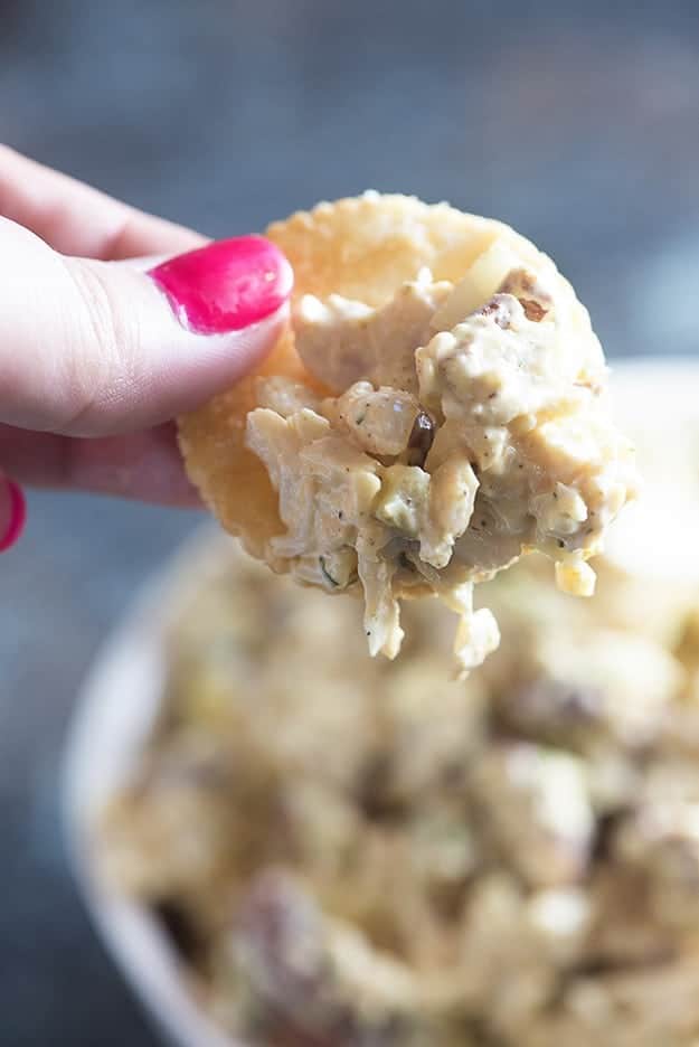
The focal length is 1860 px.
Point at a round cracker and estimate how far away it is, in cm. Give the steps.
Position in the image: (323, 270)
Opposite edges: (202, 494), (421, 203)
Span in the image = √((421 − 202)² + (494 − 203)²) = 364 px
Actual span ≈ 4.1 cm
Distance = focal length × actual span ÷ span in the image = 1860 × 4.1 ÷ 364 = 21.0 cm
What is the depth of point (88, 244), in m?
0.253
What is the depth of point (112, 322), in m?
0.201
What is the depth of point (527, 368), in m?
0.185
